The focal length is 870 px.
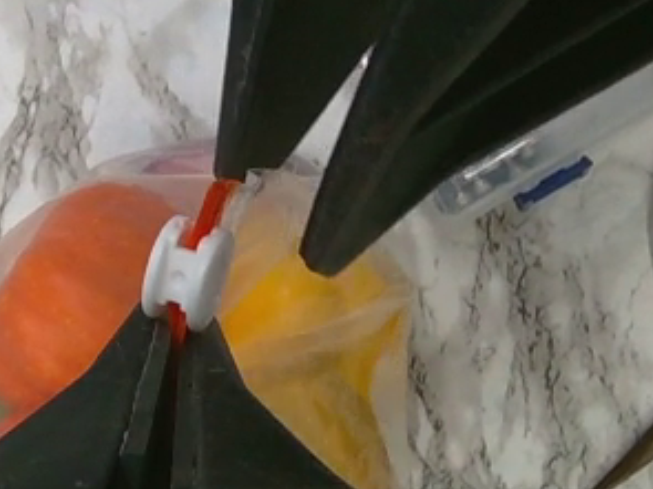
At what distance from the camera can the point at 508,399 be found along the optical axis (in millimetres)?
345

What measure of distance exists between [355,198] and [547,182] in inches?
7.29

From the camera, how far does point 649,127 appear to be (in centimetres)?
34.6

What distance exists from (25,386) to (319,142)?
160 mm

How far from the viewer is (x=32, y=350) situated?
246mm

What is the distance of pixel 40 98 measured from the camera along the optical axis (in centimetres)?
39.2

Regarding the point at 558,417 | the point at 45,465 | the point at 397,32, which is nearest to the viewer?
the point at 45,465

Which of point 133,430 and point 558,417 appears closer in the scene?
point 133,430

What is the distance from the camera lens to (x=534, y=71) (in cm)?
15.1

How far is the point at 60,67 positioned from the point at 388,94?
0.990 ft

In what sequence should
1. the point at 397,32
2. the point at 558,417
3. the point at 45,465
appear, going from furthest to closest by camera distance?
the point at 558,417
the point at 397,32
the point at 45,465

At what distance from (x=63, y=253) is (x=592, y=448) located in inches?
8.24

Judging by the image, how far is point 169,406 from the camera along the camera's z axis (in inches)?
4.25

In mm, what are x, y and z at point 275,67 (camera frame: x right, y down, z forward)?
(-9, -31, 149)

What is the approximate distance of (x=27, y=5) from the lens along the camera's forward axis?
39.8 cm

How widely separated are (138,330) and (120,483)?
0.172ft

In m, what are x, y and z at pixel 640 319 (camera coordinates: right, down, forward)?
(0.115, 0.028, 0.339)

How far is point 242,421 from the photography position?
0.309 feet

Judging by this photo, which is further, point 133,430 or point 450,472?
point 450,472

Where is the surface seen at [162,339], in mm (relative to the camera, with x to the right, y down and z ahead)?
(-24, 14, 124)

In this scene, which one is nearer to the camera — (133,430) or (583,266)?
(133,430)

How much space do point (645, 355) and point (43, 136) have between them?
26.9 cm

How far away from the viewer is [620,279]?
0.34 meters
